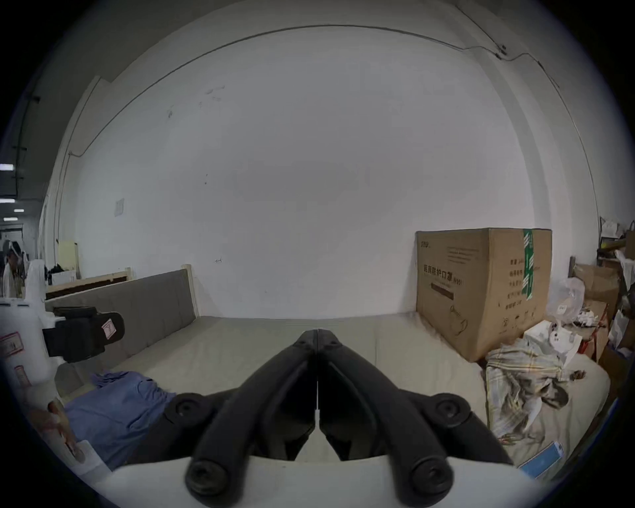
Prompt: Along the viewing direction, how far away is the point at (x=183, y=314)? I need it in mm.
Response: I'd say 1012mm.

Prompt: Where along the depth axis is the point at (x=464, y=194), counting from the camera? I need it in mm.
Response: Close to 980mm.

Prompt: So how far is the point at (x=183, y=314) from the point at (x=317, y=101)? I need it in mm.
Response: I get 1709mm.

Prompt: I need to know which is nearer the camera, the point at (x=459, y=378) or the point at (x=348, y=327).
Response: The point at (x=459, y=378) is nearer the lens.

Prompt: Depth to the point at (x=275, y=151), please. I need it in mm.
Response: The depth is 1067mm.

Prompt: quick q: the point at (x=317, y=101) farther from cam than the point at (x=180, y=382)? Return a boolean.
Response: true

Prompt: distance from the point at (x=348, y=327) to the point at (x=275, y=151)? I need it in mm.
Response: 1147mm

